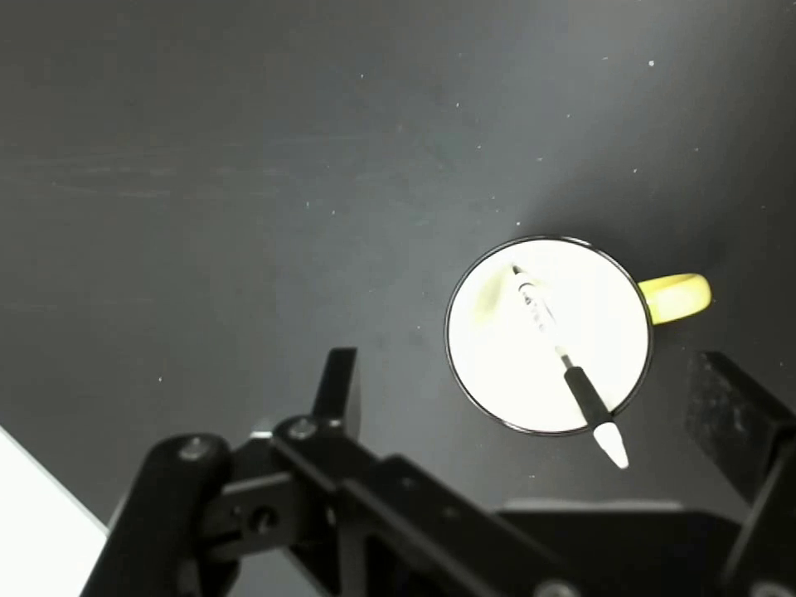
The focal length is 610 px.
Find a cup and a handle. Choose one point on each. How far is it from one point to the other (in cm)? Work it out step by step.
Cup: at (609, 308), depth ≈ 28.1 cm
Handle: at (676, 293), depth ≈ 28.1 cm
Difference across the image ≈ 3.1 cm
Depth difference = 28.1 - 28.1 = 0.0 cm
Straight-line distance = sqrt(difference across the image^2 + depth difference^2) = sqrt(3.1^2 + 0.0^2) = 3.1 cm
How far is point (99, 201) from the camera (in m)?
0.447
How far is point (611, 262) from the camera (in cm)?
27.4
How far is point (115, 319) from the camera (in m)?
0.453
